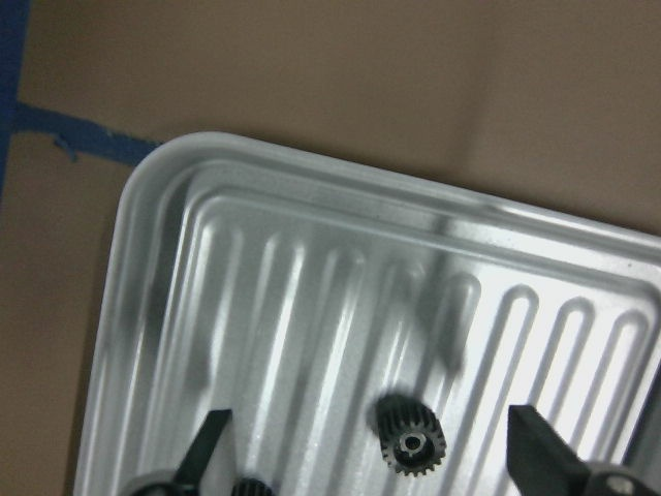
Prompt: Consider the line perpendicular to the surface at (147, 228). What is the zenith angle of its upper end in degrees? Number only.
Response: 25

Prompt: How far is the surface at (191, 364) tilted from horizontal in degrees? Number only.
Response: 0

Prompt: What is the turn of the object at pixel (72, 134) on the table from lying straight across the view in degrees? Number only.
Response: 16

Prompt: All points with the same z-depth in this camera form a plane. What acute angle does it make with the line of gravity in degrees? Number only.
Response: 79

